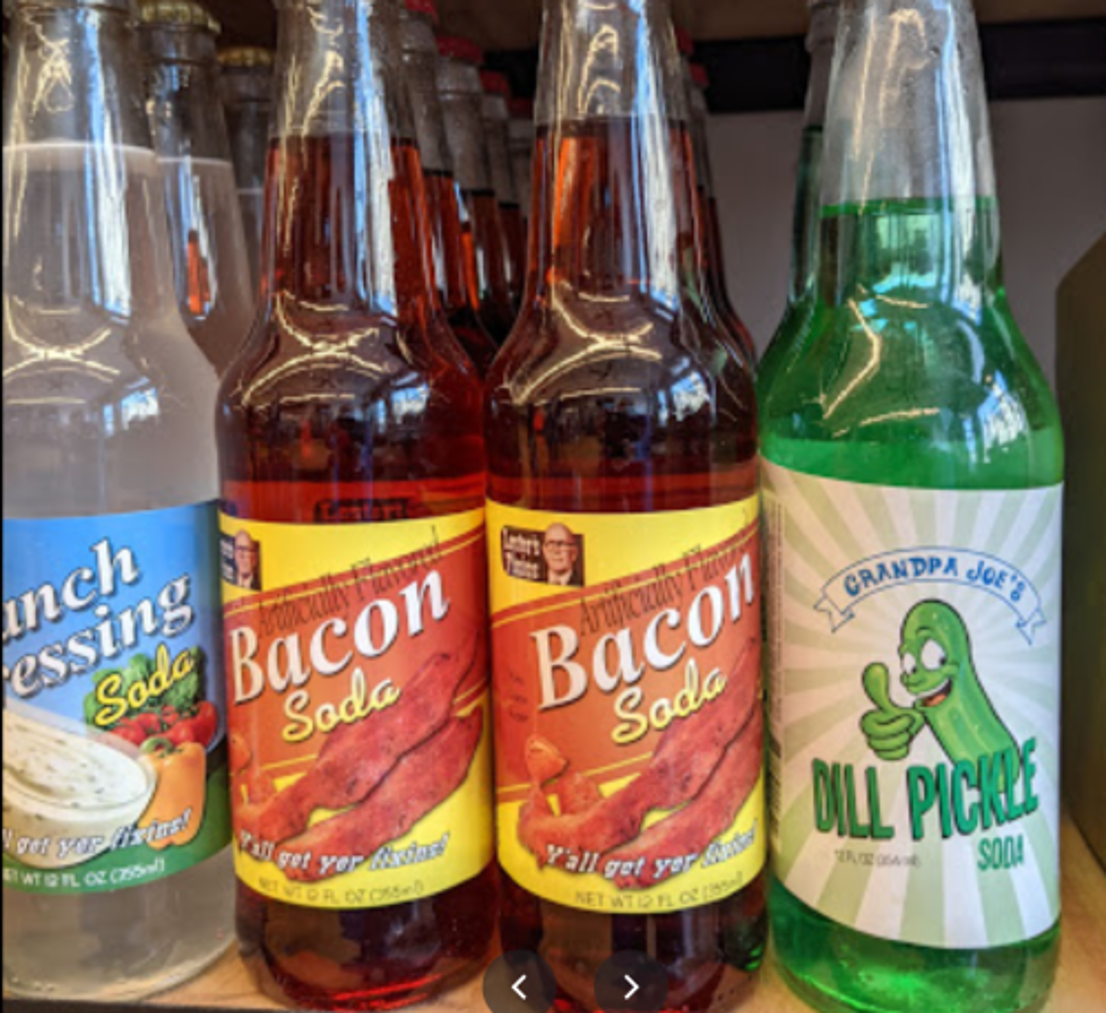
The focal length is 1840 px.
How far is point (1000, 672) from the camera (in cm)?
36.9
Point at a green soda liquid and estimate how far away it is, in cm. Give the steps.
Position in the image: (914, 426)
Edge pixels: (907, 1011), (914, 200)
Size in the image = √((914 − 907)² + (1011 − 200)²) = 811 px
Actual size ≈ 16.7 cm
Depth = focal length × actual size ÷ size in the image = 1840 × 16.7 ÷ 811 = 37.9 cm
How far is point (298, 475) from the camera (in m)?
0.382
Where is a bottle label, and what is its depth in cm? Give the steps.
Position in the image: (916, 708)
Edge pixels: (894, 490), (943, 947)
Size in the image = √((943 − 894)² + (947 − 490)²) = 460 px
Actual size ≈ 9.2 cm
Depth = focal length × actual size ÷ size in the image = 1840 × 9.2 ÷ 460 = 36.8 cm
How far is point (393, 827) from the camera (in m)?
0.382
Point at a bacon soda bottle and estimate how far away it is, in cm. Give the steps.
Position in the image: (475, 185)
Edge pixels: (453, 36), (502, 342)
Size in the image = √((502 − 453)² + (342 − 36)²) = 310 px
Actual size ≈ 8.7 cm
Depth = focal length × actual size ÷ size in the image = 1840 × 8.7 ÷ 310 = 51.6 cm
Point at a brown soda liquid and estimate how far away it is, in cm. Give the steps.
Position in the image: (353, 482)
Edge pixels: (340, 136), (373, 1007)
Size in the image = √((373 − 340)² + (1007 − 136)²) = 872 px
Actual size ≈ 18.4 cm
Depth = focal length × actual size ÷ size in the image = 1840 × 18.4 ÷ 872 = 38.8 cm
